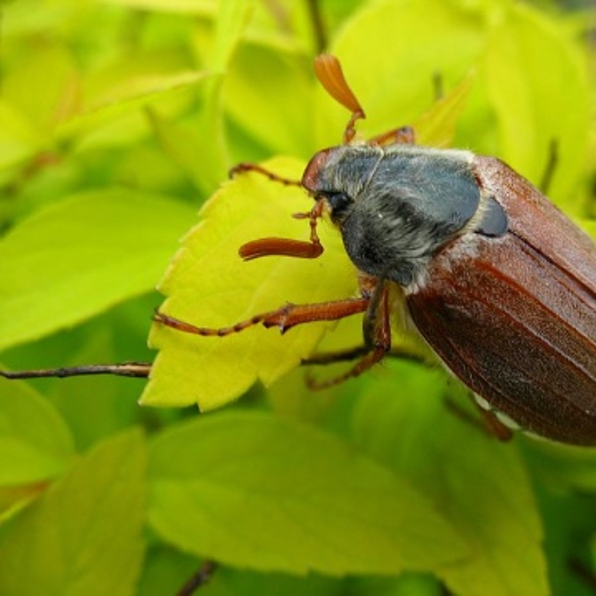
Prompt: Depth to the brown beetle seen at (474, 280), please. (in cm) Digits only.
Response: 8.1

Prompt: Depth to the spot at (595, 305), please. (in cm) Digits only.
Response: 8.1

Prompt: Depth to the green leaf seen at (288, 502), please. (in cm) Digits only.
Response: 7.7

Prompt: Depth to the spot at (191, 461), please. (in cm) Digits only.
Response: 7.9

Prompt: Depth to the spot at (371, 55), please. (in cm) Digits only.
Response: 8.7

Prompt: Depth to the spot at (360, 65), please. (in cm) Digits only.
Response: 8.7

